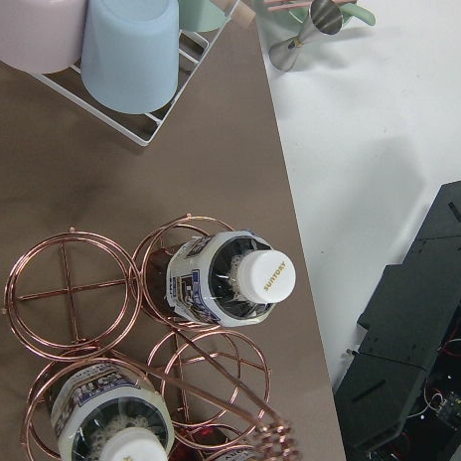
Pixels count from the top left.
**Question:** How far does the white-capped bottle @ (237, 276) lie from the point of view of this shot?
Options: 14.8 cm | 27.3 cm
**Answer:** 27.3 cm

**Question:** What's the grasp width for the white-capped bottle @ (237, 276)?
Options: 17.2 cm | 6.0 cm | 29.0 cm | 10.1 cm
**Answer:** 6.0 cm

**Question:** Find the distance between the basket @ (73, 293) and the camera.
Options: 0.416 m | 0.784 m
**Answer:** 0.416 m

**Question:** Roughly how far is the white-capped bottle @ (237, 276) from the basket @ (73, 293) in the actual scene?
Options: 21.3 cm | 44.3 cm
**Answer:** 21.3 cm

